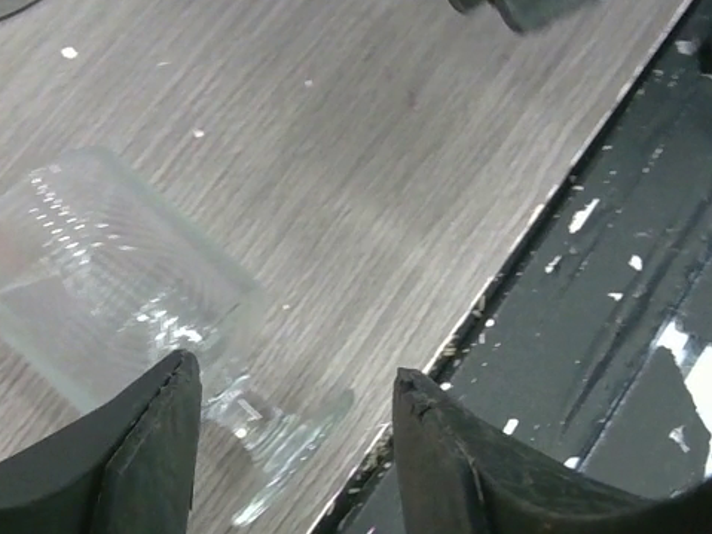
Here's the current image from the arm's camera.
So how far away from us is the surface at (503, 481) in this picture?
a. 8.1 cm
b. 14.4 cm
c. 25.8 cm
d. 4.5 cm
a. 8.1 cm
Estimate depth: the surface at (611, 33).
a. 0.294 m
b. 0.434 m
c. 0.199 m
a. 0.294 m
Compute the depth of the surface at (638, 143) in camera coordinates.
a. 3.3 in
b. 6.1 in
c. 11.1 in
c. 11.1 in
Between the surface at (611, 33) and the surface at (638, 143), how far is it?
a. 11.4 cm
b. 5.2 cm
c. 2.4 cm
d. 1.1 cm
b. 5.2 cm
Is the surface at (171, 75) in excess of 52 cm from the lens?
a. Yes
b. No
b. No
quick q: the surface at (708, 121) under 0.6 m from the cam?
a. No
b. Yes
b. Yes
